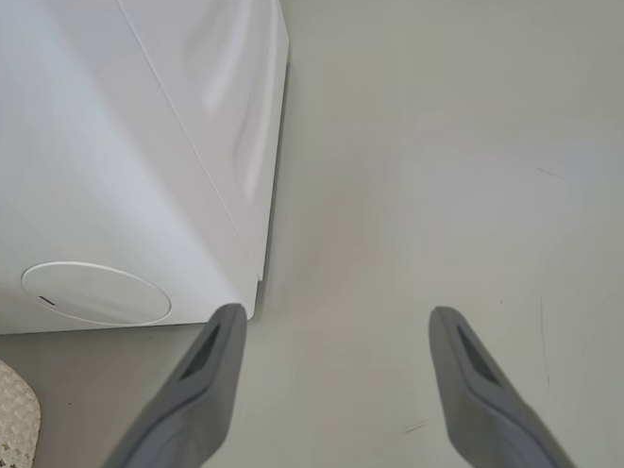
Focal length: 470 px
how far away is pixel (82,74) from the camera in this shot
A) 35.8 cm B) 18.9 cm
B) 18.9 cm
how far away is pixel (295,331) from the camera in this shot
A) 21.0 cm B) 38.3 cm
B) 38.3 cm
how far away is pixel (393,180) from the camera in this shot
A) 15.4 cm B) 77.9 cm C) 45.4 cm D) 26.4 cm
C) 45.4 cm
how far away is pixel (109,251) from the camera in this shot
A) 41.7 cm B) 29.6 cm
B) 29.6 cm
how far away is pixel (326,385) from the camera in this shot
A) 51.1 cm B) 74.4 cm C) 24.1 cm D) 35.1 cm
D) 35.1 cm
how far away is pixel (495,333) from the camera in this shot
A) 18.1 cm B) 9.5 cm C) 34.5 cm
C) 34.5 cm
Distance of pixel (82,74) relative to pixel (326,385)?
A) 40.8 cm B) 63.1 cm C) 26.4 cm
C) 26.4 cm
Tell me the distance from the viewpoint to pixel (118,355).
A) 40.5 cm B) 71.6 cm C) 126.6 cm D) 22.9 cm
A) 40.5 cm
